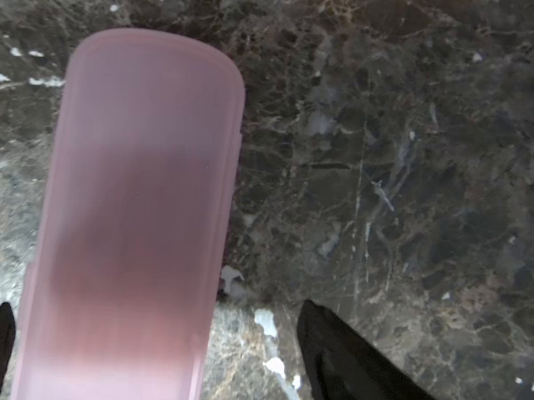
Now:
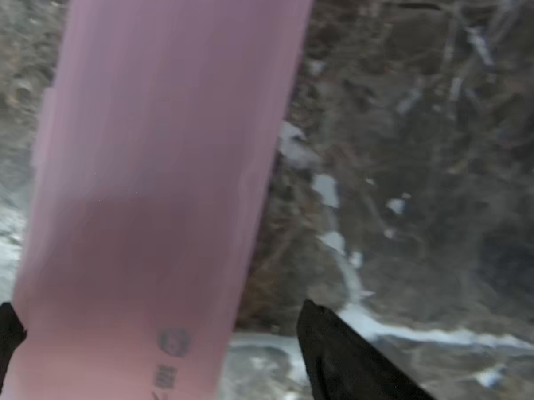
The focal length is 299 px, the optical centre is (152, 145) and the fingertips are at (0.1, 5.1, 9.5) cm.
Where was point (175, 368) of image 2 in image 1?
out of view
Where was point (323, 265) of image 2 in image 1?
[269, 387]
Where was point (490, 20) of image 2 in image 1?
[390, 174]
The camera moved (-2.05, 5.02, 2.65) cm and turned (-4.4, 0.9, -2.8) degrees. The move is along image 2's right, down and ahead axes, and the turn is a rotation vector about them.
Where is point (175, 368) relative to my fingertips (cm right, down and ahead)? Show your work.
Same point in image 1: out of view, so can't triangulate
Depth by eye ≈ 11.7 cm
Right of the camera ≈ 0.9 cm
Down from the camera ≈ 8.1 cm
From the fingertips = (right, down, depth) - fingertips = (0.9, 8.1, 11.7) - (0.1, 5.1, 9.5) = (0.8, 3.0, 2.2) cm
Between the fingers? no
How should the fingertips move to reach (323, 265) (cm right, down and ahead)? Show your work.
Same point in image 1: (269, 387)
Lens distortion: small, but non-square pixels can throw off triangulation
Depth by eye ≈ 11.6 cm
Right of the camera ≈ 6.7 cm
Down from the camera ≈ 4.3 cm
From the fingertips = (right, down, depth) - fingertips = (6.7, 4.3, 11.6) - (0.1, 5.1, 9.5) = (6.6, -0.8, 2.1) cm
Between the fingers? no
